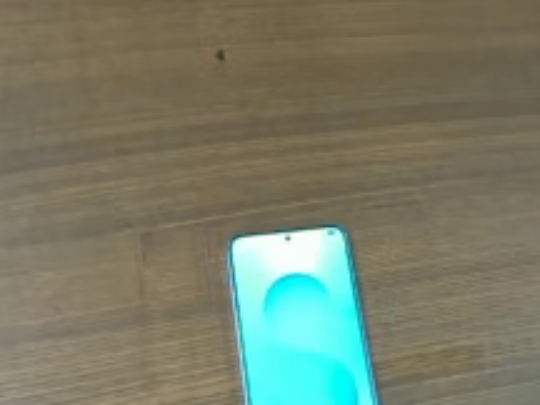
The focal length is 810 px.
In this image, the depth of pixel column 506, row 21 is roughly 55.3cm.
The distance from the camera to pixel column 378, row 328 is 47.0cm.
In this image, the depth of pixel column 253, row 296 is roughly 45.9cm.
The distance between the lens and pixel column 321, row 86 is 51.2cm.
